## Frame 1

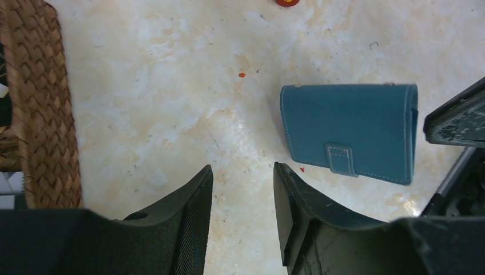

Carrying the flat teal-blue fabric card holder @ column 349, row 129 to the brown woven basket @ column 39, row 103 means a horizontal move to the left in the frame.
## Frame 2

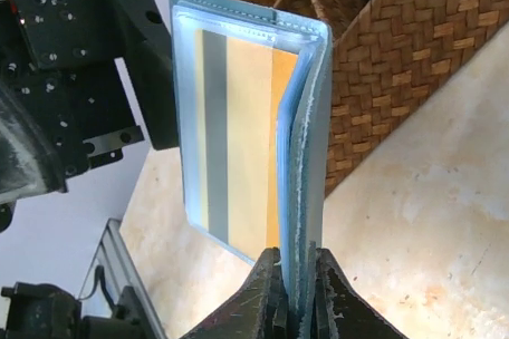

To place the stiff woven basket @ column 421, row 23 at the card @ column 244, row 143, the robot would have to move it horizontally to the left in the image.
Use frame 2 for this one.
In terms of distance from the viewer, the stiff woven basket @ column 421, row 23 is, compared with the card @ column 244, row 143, farther.
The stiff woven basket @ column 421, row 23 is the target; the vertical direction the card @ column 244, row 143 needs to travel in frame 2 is up.
